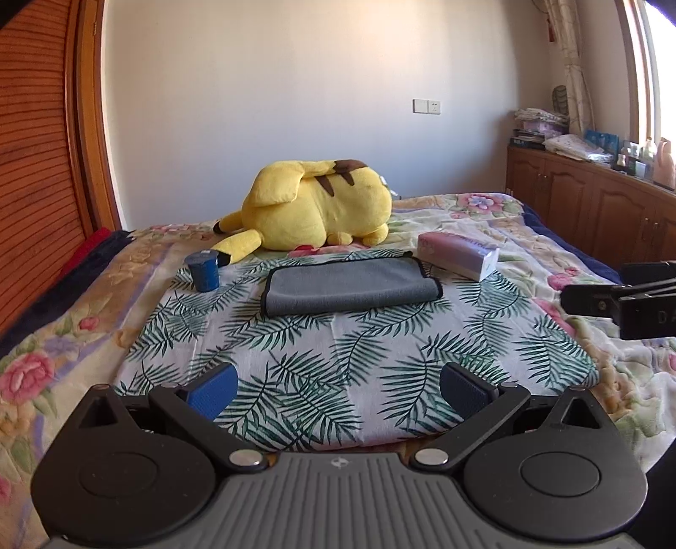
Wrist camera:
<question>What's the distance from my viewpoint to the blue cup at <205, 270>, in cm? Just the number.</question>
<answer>53.1</answer>
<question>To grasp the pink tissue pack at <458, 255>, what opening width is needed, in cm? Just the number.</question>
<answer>7.3</answer>
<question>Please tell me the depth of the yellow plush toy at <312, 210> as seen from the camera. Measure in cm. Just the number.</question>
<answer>72.9</answer>
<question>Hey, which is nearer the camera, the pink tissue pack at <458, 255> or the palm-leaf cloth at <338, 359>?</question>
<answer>palm-leaf cloth</answer>
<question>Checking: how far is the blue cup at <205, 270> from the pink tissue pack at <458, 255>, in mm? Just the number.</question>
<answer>469</answer>
